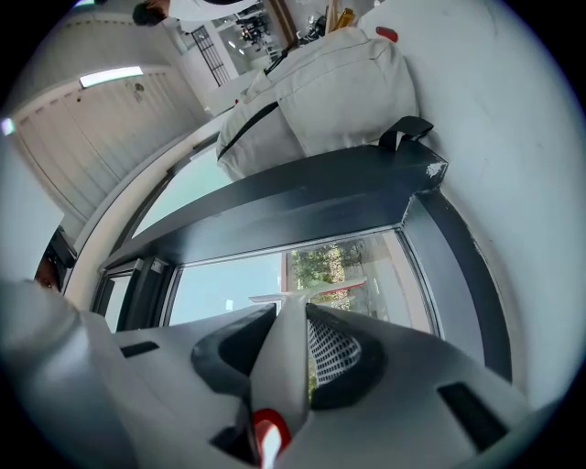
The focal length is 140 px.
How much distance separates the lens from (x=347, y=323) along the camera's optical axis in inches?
2.71

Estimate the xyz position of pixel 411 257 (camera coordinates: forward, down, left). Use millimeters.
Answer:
(189, 37, -200)

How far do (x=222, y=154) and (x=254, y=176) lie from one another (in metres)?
0.105

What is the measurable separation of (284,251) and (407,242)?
231 mm

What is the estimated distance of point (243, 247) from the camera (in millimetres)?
262

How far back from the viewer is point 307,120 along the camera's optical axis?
6.61 inches

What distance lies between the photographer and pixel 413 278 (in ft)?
0.594

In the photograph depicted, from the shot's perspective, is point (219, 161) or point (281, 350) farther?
point (219, 161)

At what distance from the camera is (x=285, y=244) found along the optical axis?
256mm

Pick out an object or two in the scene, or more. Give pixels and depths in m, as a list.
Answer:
- squeegee (288, 321): 0.100 m

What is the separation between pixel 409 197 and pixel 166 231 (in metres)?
0.430

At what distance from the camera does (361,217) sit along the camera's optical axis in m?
0.202

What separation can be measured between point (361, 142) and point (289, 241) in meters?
0.200

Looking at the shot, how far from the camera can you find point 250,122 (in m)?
0.183

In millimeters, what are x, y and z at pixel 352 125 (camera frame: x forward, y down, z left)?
(155, -156, -85)

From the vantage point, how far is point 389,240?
0.236 meters

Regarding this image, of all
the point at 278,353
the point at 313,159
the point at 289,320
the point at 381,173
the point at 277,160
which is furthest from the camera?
the point at 277,160

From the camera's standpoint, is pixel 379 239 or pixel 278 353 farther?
pixel 379 239
